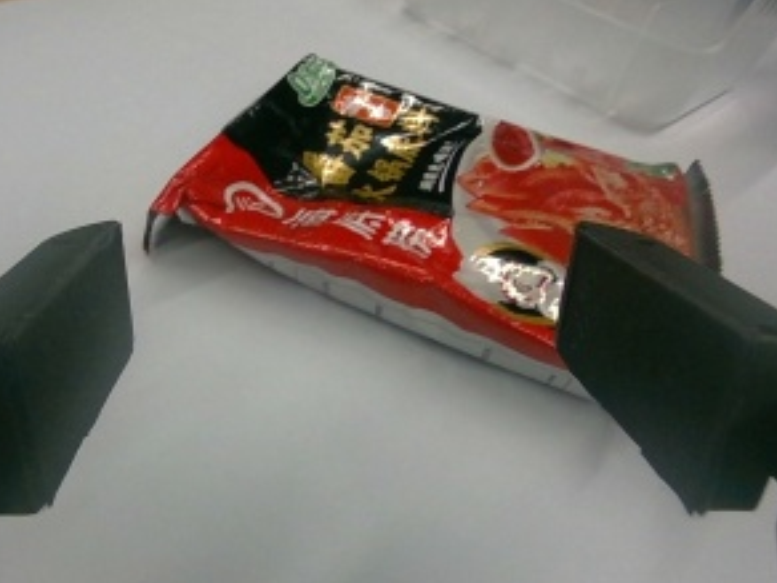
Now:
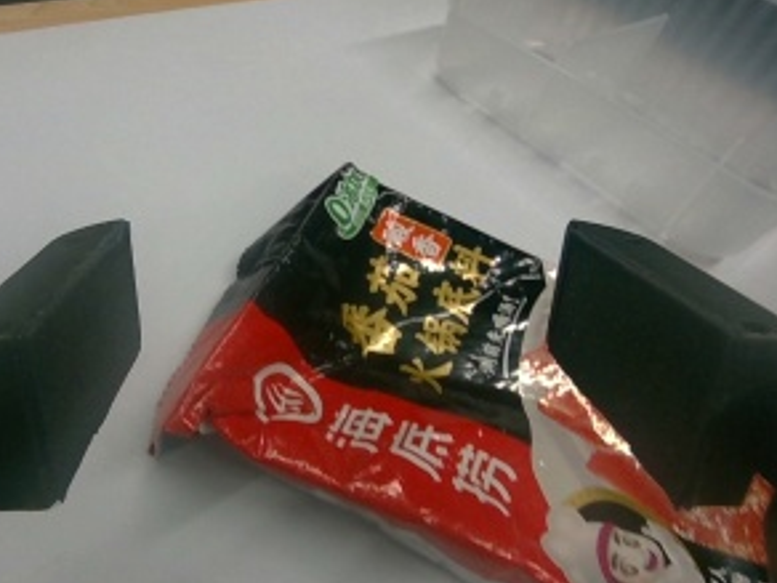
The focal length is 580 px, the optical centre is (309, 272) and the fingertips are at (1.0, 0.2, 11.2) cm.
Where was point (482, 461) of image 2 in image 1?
[410, 230]
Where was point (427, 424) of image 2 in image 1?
[365, 210]
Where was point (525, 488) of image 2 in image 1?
[444, 244]
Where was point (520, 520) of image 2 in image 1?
[436, 260]
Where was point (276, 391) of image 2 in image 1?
[244, 202]
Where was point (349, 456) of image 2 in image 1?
[300, 230]
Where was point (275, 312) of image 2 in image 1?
[242, 141]
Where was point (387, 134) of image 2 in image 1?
[356, 51]
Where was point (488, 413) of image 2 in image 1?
[419, 204]
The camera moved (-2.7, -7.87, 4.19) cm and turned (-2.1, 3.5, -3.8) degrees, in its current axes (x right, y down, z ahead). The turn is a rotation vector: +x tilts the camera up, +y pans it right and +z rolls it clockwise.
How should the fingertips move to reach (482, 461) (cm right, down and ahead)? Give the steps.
In image 1: (410, 230)
Lens distortion: small
Corrected for the turn = (410, 230) rotated by (2.1, -3.5, 3.8) degrees = (377, 215)
Shift in y = 215 - 461 = -246 px
Pixels from centre = 215 - 272 = -57 px
Depth = (focal length * move down - pixels from centre * move ahead) / shift = (580 * (-7.87) - (-57) * 4.19) / (-246) = (-4564.6 - (-238.83)) / (-246) = -4325.77 / (-246) = 17.6 cm
Right of the camera = (x - centre x) * depth / focal length = (482 - 309) * 17.6 / 580 = 5.2 cm
Down from the camera = (y - centre y) * depth / focal length = (461 - 272) * 17.6 / 580 = 5.7 cm
From the fingertips = (right, down, depth) - fingertips = (5.2, 5.7, 17.6) - (1.0, 0.2, 11.2) = (4.2, 5.5, 6.4) cm
Between the fingers? no
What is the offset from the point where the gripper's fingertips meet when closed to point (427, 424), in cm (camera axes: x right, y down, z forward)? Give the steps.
In image 1: (365, 210)
Lens distortion: small
Corrected for the turn = (365, 210) rotated by (2.1, -3.5, 3.8) degrees = (334, 191)
Shift in y = 191 - 424 = -233 px
Pixels from centre = 191 - 272 = -81 px
Depth = (focal length * move down - pixels from centre * move ahead) / shift = (580 * (-7.87) - (-81) * 4.19) / (-233) = (-4564.6 - (-339.39)) / (-233) = -4225.21 / (-233) = 18.1 cm
Right of the camera = (x - centre x) * depth / focal length = (427 - 309) * 18.1 / 580 = 3.7 cm
Down from the camera = (y - centre y) * depth / focal length = (424 - 272) * 18.1 / 580 = 4.7 cm
From the fingertips = (right, down, depth) - fingertips = (3.7, 4.7, 18.1) - (1.0, 0.2, 11.2) = (2.7, 4.5, 6.9) cm
Between the fingers? no
